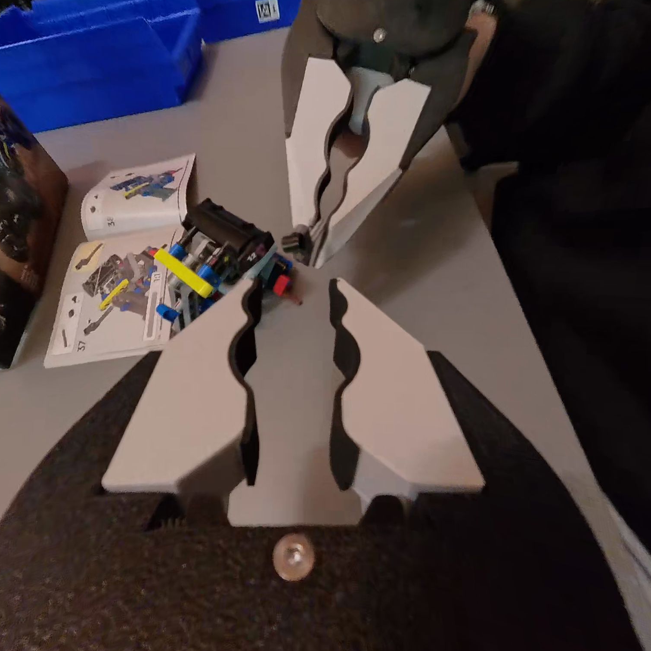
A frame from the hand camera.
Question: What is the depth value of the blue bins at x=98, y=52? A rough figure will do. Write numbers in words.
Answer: Three hundred ninety-three millimetres.

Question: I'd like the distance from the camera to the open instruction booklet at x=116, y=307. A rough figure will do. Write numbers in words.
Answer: Two hundred sixty-six millimetres.

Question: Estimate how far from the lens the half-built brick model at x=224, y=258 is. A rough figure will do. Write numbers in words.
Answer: Two hundred fifteen millimetres.

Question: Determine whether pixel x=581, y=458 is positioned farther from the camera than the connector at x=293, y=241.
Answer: Yes.

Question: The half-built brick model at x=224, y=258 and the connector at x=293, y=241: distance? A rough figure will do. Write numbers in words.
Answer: Eighty-nine millimetres.

